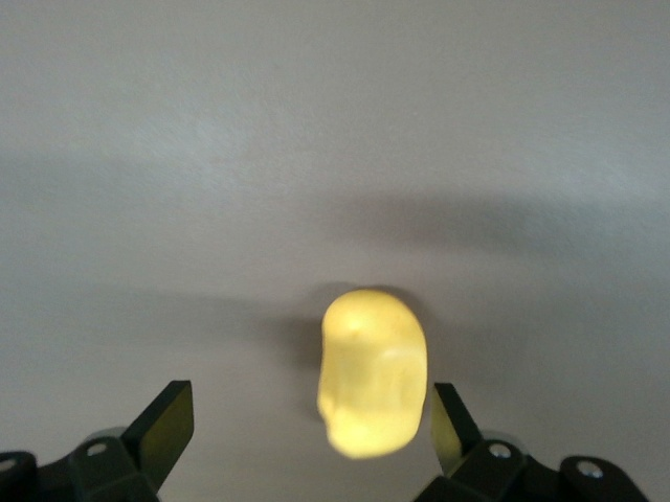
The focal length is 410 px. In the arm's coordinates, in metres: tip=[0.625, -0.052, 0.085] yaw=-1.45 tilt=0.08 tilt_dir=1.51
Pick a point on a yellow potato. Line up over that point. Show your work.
Yellow potato: at (373, 379)
Spot straight below the gripper: (322, 376)
Offset right in the image ~ 0.025 m
Offset up in the image ~ 0.003 m
Image right, in the arm's axes = (cos(yaw), sin(yaw)) = (cos(-1.45), sin(-1.45)) = (0.121, -0.993)
Image up, in the arm's axes = (-sin(yaw), cos(yaw)) = (0.993, 0.121)
Move = offset right * image right + offset up * image up = 0.025 * (0.121, -0.993) + 0.003 * (0.993, 0.121) = (0.006, -0.024) m
Target = tip + move = (0.625, -0.052) + (0.006, -0.024) = (0.631, -0.076) m
Length of the move = sqrt(0.006**2 + (-0.024)**2) = 0.025 m
Lined up already (within 0.02 m)? 0.025 >= 0.02, so no
